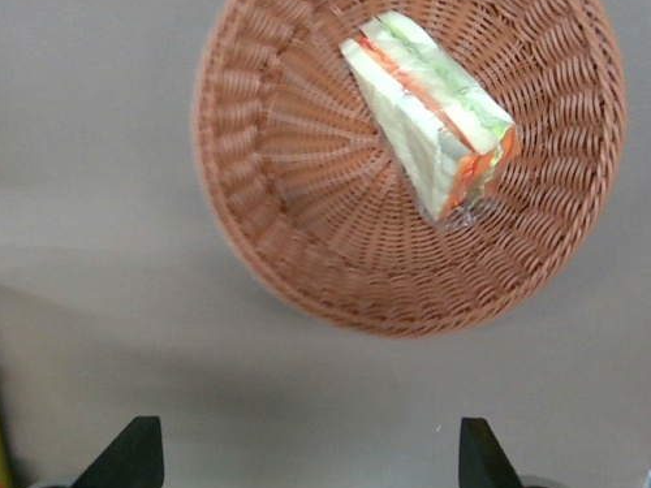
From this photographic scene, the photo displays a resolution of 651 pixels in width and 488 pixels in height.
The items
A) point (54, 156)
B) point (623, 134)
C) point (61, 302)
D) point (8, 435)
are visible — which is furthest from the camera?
point (8, 435)

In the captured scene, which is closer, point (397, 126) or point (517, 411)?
point (397, 126)

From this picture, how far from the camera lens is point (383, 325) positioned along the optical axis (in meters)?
0.385

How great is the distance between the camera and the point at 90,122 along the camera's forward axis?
0.427 m

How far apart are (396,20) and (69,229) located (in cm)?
32.7

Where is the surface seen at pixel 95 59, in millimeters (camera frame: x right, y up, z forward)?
(-180, 145, 412)

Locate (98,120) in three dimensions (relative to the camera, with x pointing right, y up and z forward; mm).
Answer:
(-185, 101, 426)

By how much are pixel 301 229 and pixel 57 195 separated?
21.5cm

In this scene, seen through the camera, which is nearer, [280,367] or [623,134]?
[623,134]

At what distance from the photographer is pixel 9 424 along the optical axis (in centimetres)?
53.2

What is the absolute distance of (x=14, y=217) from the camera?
1.512 feet

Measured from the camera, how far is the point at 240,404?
0.489 m

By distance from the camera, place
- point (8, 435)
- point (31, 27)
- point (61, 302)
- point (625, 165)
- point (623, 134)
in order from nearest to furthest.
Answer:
point (623, 134) < point (625, 165) < point (31, 27) < point (61, 302) < point (8, 435)

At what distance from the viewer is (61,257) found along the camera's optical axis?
466mm

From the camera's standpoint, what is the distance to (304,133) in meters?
0.397

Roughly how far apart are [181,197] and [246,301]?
106 mm

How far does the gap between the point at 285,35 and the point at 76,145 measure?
0.201m

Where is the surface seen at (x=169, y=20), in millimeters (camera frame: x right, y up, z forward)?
(-118, 170, 396)

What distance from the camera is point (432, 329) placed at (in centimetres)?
38.2

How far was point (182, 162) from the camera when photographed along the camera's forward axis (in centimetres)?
42.6

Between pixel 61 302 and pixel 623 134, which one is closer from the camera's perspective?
pixel 623 134

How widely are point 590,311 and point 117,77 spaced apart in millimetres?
435

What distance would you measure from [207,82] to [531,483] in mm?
461
